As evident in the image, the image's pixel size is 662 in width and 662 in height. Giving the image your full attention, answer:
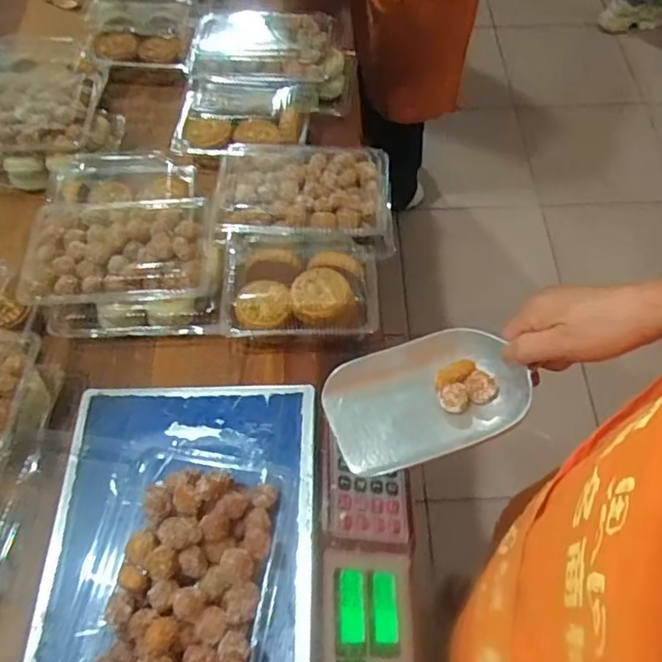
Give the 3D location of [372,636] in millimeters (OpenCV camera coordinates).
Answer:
(36, 265, 521)

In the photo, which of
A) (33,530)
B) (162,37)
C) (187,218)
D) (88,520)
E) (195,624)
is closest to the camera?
(195,624)

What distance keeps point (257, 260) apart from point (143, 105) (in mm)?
382

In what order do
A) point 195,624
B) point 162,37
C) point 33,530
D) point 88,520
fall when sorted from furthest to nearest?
point 162,37
point 33,530
point 88,520
point 195,624

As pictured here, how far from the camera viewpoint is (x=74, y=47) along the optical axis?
2.807 feet

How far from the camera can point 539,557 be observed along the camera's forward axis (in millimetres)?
371

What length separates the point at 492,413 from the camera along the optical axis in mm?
487

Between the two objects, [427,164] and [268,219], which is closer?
[268,219]

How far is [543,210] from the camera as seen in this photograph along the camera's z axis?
5.408ft

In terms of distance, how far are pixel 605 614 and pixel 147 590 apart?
0.36 meters

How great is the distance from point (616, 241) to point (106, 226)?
1411 mm

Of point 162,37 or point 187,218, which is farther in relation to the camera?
point 162,37

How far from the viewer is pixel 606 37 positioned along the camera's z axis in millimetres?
1851

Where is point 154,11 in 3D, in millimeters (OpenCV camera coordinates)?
(-268, -484, 911)

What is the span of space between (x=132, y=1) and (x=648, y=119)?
58.59 inches

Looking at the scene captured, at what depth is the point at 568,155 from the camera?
5.529 feet

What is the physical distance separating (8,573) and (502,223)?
1.42 meters

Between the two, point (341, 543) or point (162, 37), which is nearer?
point (341, 543)

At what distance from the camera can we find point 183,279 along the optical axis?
0.67 m

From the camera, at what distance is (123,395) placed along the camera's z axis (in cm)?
58.2

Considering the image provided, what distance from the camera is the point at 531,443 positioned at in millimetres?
1332

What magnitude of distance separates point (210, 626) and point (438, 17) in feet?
3.44

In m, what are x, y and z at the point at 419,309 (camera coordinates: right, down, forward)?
(0.230, -0.057, 1.573)
